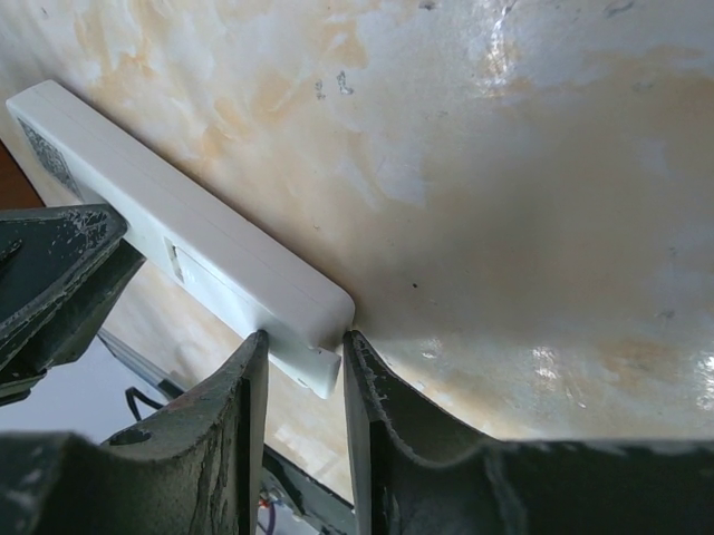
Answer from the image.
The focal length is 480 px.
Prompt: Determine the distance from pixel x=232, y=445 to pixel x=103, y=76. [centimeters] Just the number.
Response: 13.2

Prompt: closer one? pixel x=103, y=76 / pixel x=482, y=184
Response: pixel x=482, y=184

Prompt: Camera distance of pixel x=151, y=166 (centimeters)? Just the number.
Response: 15.2

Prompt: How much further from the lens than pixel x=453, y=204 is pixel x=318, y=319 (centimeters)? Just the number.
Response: 3.7

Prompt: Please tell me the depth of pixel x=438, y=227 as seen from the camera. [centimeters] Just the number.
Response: 10.0

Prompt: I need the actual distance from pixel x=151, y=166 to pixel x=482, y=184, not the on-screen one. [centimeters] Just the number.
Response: 11.2

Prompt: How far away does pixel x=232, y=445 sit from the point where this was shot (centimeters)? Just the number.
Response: 7.8

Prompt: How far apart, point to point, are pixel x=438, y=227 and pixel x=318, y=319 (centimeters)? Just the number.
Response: 4.7

